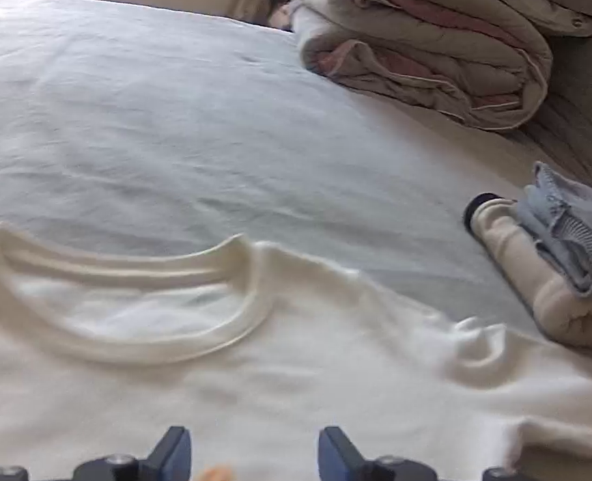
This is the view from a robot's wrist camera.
viewer distance to the point at <200, 69>: 71.3 cm
the point at <72, 39> depth estimate: 70.8 cm
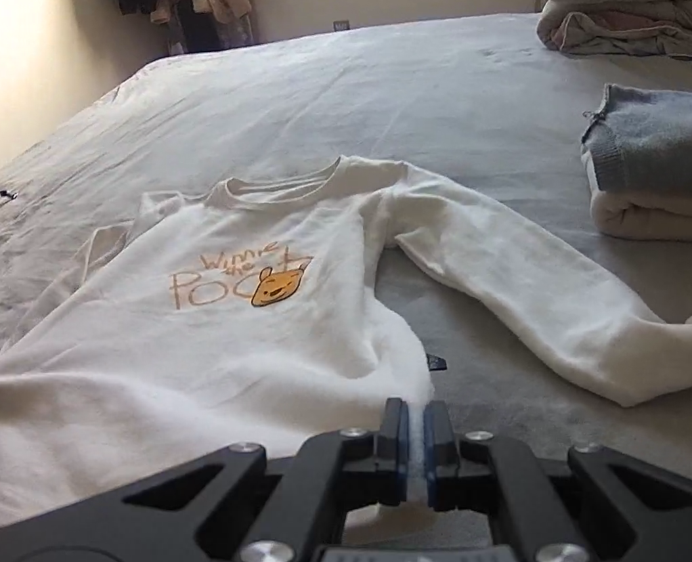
viewer distance to the point at <356, 343>: 30.8 cm
the point at <534, 275> depth estimate: 36.4 cm
